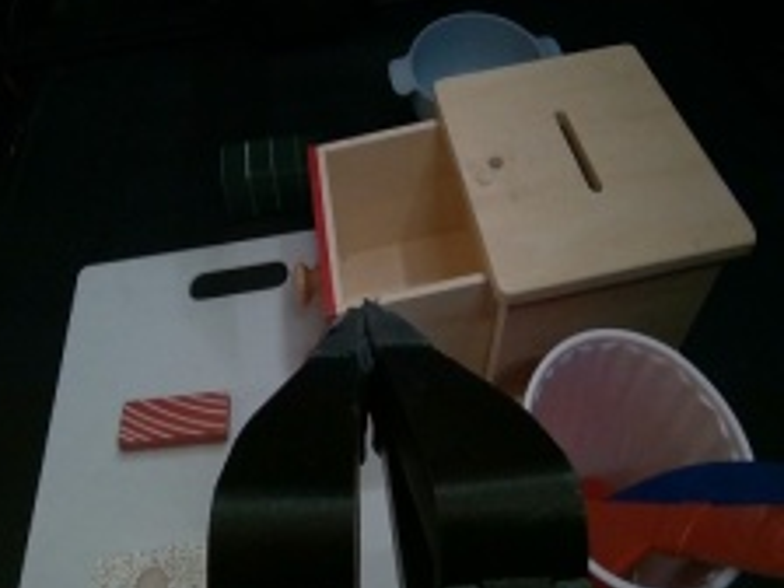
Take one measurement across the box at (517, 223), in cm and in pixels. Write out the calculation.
Physical size ≈ 23.7 cm
Endpoints: (323, 280), (713, 167)
Size in pixels = √((713 − 323)² + (280 − 167)²) = 406 px
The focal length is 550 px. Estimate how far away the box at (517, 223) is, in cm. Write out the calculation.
Distance = focal length × physical size / size in pixels = 550 × 23.7 / 406 = 32.1 cm
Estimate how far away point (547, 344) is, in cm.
33.3
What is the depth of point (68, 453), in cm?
37.8
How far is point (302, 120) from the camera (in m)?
0.556
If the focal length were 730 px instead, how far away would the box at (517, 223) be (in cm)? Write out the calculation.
Distance = focal length × physical size / size in pixels = 730 × 23.7 / 406 = 42.6 cm
